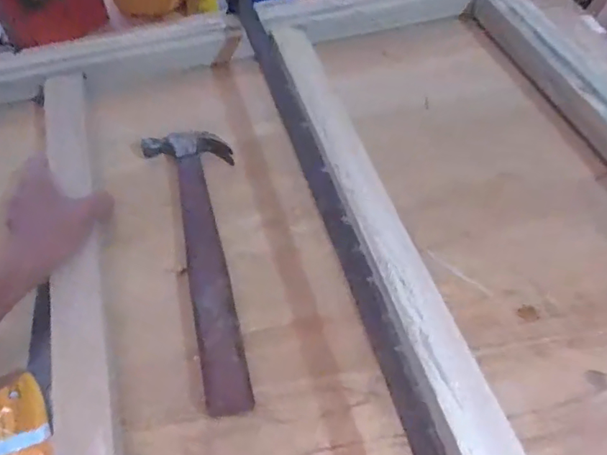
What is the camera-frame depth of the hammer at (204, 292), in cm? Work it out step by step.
Opposite edges: (179, 131), (250, 410)
True span across the line of sight ≈ 28.6 cm
Span in pixels = √((250 − 179)² + (410 − 131)²) = 288 px
Focal length ≈ 500 px
Distance = focal length × true span / span in pixels = 500 × 28.6 / 288 = 49.7 cm
